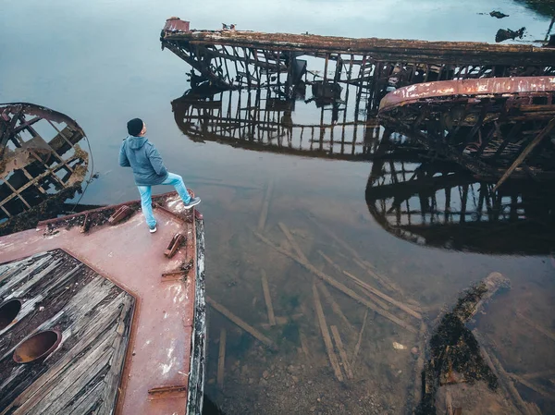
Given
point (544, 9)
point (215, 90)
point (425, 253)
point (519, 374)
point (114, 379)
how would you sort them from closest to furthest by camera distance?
point (114, 379), point (519, 374), point (425, 253), point (215, 90), point (544, 9)

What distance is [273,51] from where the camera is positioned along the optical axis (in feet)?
45.6

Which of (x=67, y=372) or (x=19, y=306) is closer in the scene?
(x=67, y=372)

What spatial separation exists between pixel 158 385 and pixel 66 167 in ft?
26.8

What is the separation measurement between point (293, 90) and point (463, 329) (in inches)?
476

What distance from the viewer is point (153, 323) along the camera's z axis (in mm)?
4047

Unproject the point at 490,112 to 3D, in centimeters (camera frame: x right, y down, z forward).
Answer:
(556, -249, 802)

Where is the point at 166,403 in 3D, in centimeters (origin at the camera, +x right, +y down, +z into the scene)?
(-118, 207, 325)

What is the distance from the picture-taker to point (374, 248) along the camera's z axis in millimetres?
7332

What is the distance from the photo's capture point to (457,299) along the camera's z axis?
6.16 meters

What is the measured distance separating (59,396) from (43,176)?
6924mm

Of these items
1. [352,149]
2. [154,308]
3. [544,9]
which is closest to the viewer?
[154,308]

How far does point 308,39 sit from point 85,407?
14.1m

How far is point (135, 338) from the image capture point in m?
3.89

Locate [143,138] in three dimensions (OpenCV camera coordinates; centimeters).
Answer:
(-197, -102, 454)

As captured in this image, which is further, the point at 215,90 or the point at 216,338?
the point at 215,90

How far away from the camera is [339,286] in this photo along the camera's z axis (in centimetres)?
643

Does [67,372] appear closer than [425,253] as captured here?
Yes

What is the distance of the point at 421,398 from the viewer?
4.74m

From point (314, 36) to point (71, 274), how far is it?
13.2 meters

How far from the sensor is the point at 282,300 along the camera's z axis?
20.4ft

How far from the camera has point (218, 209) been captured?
8.55 m

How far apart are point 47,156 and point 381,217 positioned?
31.0ft
